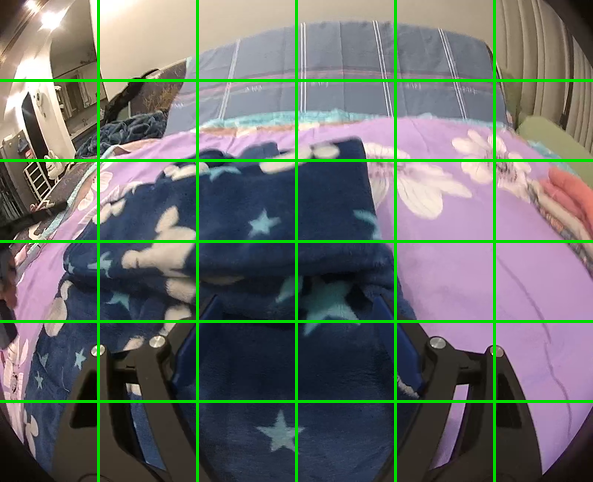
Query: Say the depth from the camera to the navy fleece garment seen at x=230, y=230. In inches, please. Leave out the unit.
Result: 7.1
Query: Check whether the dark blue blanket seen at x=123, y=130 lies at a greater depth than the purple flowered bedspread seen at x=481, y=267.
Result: yep
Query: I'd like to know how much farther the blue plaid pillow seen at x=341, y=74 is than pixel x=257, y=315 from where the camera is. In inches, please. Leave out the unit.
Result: 21.0
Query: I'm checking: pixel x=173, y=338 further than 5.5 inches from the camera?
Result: nope
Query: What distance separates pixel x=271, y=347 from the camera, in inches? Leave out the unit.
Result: 5.1
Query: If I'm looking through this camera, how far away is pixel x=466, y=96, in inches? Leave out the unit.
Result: 23.0
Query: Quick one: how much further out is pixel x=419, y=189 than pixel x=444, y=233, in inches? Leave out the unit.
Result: 1.9
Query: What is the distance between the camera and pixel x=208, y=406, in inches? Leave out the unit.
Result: 3.9
